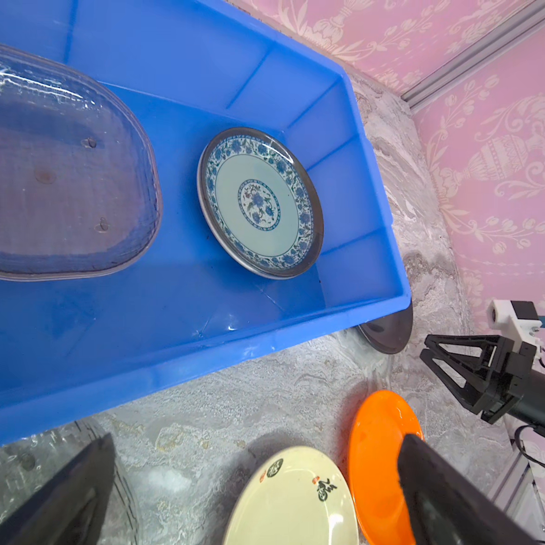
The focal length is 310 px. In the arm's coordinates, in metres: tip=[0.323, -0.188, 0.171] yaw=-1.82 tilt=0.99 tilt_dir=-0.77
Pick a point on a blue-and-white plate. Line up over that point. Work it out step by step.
Blue-and-white plate: at (260, 202)
Going straight down, the gripper lands at: (116, 419)
Offset right in the picture ≈ 0.110 m
Offset up in the picture ≈ 0.190 m
Picture right, in the arm's axes = (cos(yaw), sin(yaw)) = (cos(-1.82), sin(-1.82)) = (-0.247, -0.969)
Picture up, in the arm's axes = (-sin(yaw), cos(yaw)) = (0.969, -0.247)
Move = offset right · picture right + offset up · picture up = 0.110 · (-0.247, -0.969) + 0.190 · (0.969, -0.247) = (0.157, -0.154) m
New position = tip + move = (0.323, -0.188) + (0.157, -0.154) = (0.480, -0.342) m
Distance to move = √(0.157² + (-0.154)²) = 0.220 m
Lined up before the move (within 0.02 m)? 0.220 ≥ 0.02, so no
